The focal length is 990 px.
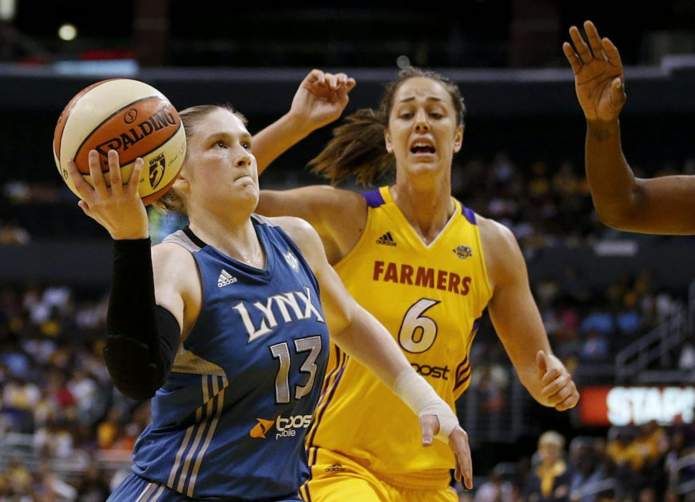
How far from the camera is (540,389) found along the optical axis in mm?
4418

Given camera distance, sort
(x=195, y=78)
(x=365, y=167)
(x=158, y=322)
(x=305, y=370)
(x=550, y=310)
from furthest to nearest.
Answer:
1. (x=195, y=78)
2. (x=550, y=310)
3. (x=365, y=167)
4. (x=305, y=370)
5. (x=158, y=322)

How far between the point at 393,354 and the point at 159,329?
1.19 meters

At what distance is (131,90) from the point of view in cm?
315

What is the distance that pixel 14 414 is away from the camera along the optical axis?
52.1 feet

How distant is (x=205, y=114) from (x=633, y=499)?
953cm

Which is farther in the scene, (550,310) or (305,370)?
(550,310)

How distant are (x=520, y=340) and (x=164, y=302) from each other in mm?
2243

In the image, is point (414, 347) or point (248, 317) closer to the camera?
point (248, 317)

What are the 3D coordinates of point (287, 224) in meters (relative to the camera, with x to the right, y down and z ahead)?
(-0.23, -0.10, 3.78)

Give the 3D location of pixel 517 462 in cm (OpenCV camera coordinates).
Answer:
(264, 329, 1540)

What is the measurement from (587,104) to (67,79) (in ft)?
71.0

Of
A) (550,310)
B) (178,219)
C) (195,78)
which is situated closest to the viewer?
(178,219)

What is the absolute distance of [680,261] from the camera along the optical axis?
67.6 feet

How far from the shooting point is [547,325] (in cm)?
1773

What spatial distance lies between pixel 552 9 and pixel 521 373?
65.7 feet

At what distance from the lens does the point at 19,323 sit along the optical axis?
66.1ft

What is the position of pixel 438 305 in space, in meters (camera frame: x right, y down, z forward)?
(0.42, 0.25, 4.52)

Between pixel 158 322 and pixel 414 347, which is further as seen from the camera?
pixel 414 347

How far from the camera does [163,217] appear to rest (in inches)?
172

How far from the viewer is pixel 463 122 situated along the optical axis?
507cm

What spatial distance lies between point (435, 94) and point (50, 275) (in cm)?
1890

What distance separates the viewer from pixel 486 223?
4898mm
